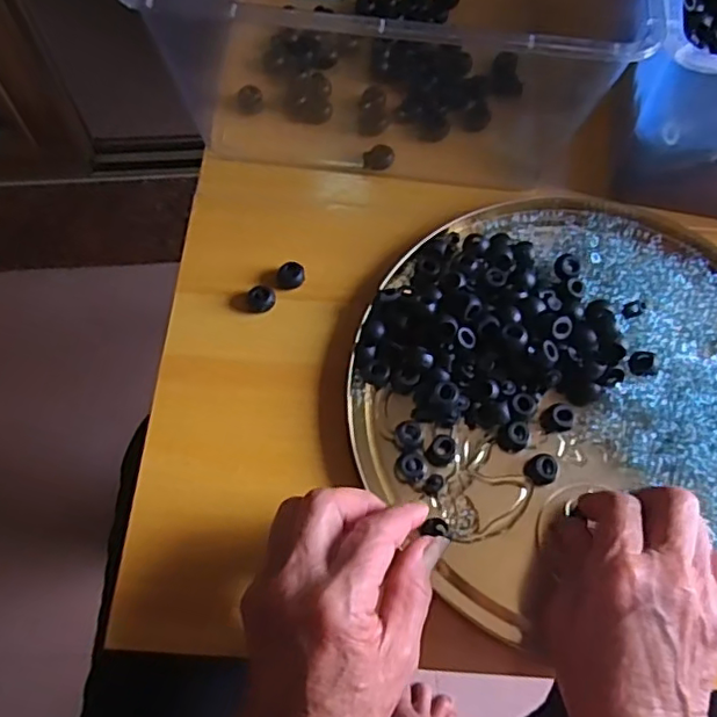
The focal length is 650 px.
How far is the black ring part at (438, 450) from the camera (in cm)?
38.7
